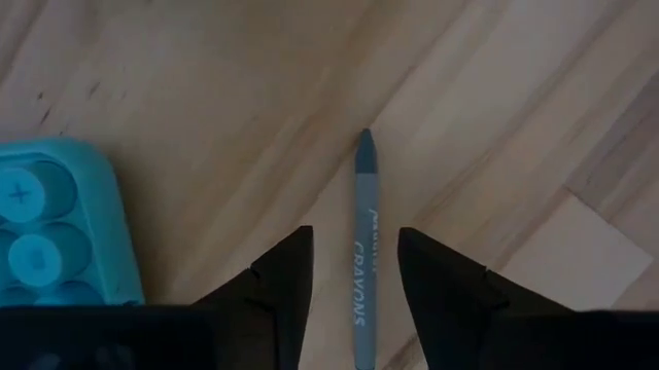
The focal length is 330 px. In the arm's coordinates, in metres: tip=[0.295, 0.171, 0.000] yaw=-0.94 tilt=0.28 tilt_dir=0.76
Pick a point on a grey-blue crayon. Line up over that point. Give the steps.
Grey-blue crayon: at (367, 247)
Going straight down, the gripper lands at: (361, 240)
Error right in the image ≈ 0.002 m
Error up in the image ≈ -0.003 m
Image right, in the arm's axes = (cos(yaw), sin(yaw)) = (cos(-0.94), sin(-0.94)) = (0.590, -0.808)
Image up, in the arm's axes = (-sin(yaw), cos(yaw)) = (0.808, 0.590)
Move = error right · image right + error up · image up = 0.002 · (0.590, -0.808) + (-0.003) · (0.808, 0.590) = (-0.001, -0.003) m
Goal = tip + move = (0.295, 0.171) + (-0.001, -0.003) = (0.294, 0.168) m
Length of the move = √((-0.001)² + (-0.003)²) = 0.003 m
Lined up before moving (within 0.02 m)? 0.003 < 0.02, so yes
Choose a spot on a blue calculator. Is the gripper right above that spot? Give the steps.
Blue calculator: at (51, 236)
Going straight down, the gripper lands at: (361, 240)
Error right in the image ≈ -0.090 m
Error up in the image ≈ 0.006 m
Image right, in the arm's axes = (cos(yaw), sin(yaw)) = (cos(-0.94), sin(-0.94)) = (0.590, -0.808)
Image up, in the arm's axes = (-sin(yaw), cos(yaw)) = (0.808, 0.590)
Move = error right · image right + error up · image up = -0.090 · (0.590, -0.808) + 0.006 · (0.808, 0.590) = (-0.048, 0.076) m
Goal = tip + move = (0.295, 0.171) + (-0.048, 0.076) = (0.247, 0.247) m
Length of the move = √((-0.048)² + 0.076²) = 0.090 m
Lined up (within 0.02 m)? 0.090 ≥ 0.02, so no
